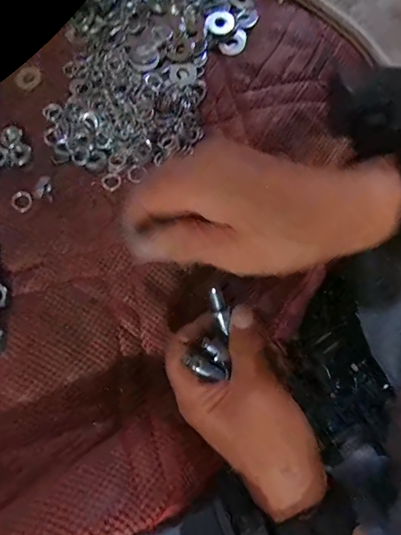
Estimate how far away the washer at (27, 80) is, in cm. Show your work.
Endpoints: (14, 78), (41, 78)
Real size ≈ 2.2 cm
Size in pixels = 41 - 14 = 27 px
Focal length ≈ 390 px
Depth = focal length × real size / size in pixels = 390 × 2.2 / 27 = 31.8 cm
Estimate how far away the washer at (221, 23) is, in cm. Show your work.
Endpoints: (204, 24), (235, 24)
Real size ≈ 2.5 cm
Size in pixels = 235 - 204 = 31 px
Depth = focal length × real size / size in pixels = 390 × 2.5 / 31 = 31.5 cm
